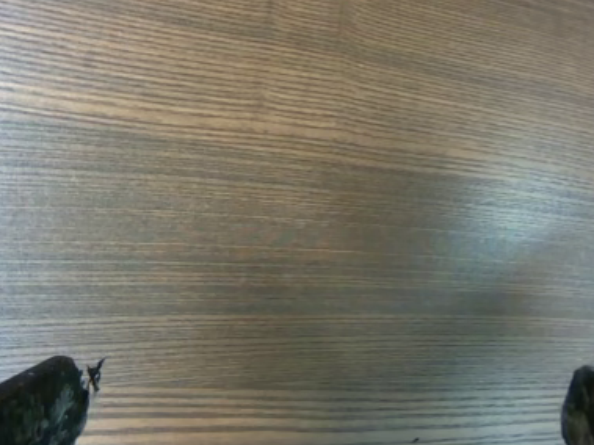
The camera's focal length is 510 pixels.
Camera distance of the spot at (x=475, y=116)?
276 millimeters
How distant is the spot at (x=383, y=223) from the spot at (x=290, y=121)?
73 millimeters
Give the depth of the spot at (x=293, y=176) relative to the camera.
253 millimeters
